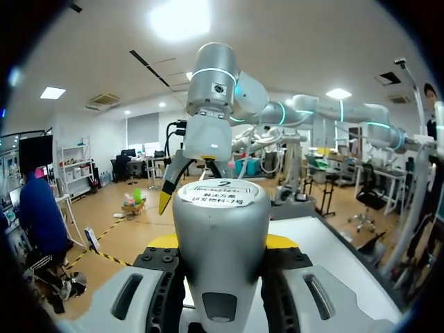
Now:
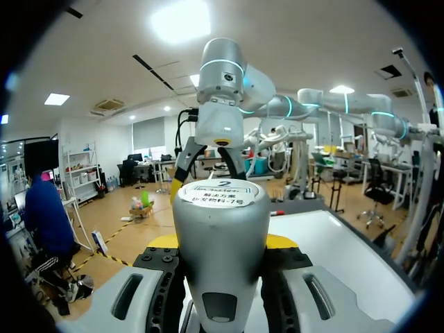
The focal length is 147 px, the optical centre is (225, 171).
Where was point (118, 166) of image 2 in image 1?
[112, 161]
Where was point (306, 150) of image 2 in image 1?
[299, 152]
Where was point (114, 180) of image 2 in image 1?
[107, 175]
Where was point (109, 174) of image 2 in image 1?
[103, 169]
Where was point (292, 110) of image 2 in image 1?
[285, 117]
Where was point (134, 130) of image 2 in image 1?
[128, 125]
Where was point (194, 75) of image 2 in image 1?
[190, 72]
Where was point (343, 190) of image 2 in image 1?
[335, 193]
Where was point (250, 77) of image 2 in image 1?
[242, 85]
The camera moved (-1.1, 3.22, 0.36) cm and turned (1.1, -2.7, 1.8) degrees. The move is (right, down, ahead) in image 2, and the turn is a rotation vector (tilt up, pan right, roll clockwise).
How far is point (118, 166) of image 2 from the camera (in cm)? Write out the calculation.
In image 1: (112, 161)
Lens distortion: too large to triangulate
Depth: about 425.3 cm
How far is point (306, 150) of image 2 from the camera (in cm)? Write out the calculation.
In image 1: (299, 152)
Lens distortion: too large to triangulate
Depth: about 203.2 cm
